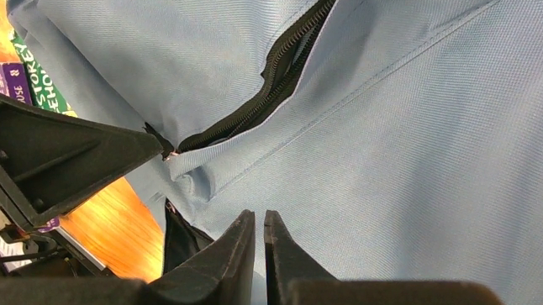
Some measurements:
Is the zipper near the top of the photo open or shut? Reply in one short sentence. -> The zipper is at least partly open.
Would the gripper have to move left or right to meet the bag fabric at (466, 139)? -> right
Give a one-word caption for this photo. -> Zipper
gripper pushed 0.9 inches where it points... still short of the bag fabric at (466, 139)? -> Yes.
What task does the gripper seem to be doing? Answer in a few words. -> Working a bag's zipper
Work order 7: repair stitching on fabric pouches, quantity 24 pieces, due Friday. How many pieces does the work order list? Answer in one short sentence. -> The work order lists 24 pieces.
